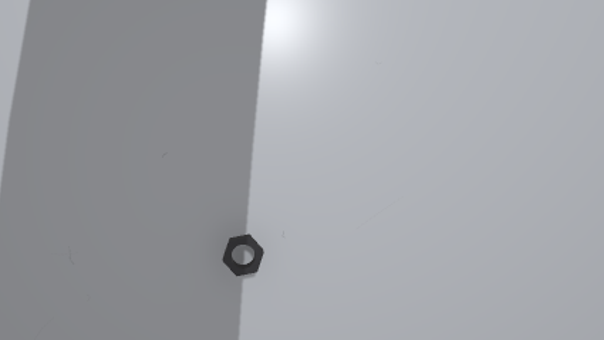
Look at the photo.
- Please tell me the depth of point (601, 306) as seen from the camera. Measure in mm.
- 287 millimetres
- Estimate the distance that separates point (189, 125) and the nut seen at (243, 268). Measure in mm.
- 80 millimetres
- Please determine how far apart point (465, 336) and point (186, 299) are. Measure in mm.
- 157 millimetres
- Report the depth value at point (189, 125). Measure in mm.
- 254 millimetres
